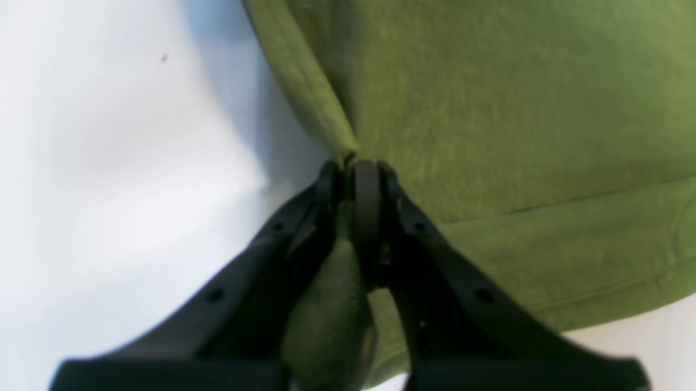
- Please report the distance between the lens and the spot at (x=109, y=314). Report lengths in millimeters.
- 124 millimeters.
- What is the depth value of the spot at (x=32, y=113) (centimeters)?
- 11.3 centimeters.
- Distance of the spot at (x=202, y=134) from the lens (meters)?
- 0.127 meters.
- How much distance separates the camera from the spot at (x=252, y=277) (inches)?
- 2.6 inches.
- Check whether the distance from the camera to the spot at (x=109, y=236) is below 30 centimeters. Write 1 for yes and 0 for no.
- 1
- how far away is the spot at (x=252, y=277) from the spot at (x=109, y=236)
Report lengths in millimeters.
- 99 millimeters.
